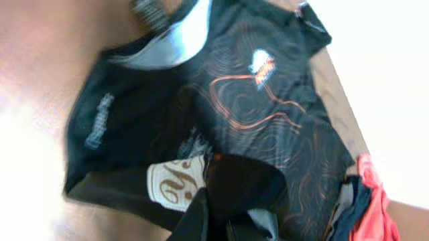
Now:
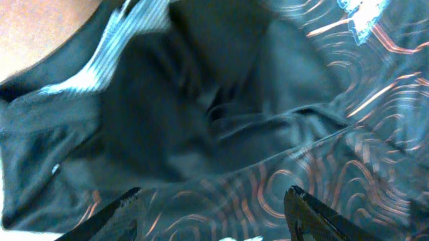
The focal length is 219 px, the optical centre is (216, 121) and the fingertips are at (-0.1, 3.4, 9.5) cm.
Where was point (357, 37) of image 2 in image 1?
[257, 86]
